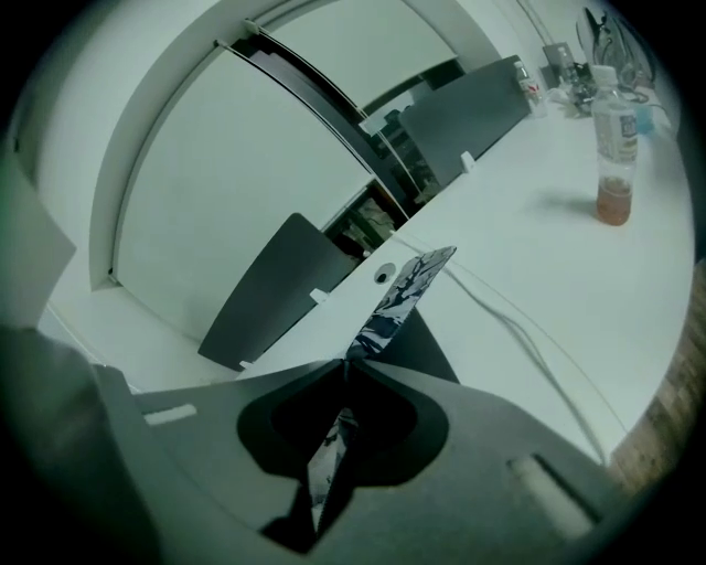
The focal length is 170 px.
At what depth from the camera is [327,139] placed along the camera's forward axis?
17.89 inches

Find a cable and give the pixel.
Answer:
(516, 328)

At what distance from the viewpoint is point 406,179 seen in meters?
0.615

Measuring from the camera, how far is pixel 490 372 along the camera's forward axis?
0.522 ft

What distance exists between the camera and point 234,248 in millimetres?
550

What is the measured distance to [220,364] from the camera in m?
0.592

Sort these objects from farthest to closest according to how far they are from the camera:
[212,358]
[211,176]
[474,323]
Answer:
[212,358], [211,176], [474,323]

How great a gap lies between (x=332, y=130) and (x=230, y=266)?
623 millimetres

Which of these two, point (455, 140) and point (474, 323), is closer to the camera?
point (474, 323)

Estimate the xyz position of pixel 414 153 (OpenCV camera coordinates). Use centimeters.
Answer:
(26.1, -52.2, 57.4)

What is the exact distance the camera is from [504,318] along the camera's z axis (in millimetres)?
179

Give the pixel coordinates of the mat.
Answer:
(403, 292)

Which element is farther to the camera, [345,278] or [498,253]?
[345,278]

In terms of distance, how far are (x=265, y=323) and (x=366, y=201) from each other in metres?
0.570

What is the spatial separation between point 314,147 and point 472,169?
0.504 m

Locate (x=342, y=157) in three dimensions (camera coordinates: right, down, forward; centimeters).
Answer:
(-3.0, -41.5, 49.3)

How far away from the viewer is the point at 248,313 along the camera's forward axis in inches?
19.36

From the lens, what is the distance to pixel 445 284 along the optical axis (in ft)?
0.949

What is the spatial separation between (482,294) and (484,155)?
1.660ft
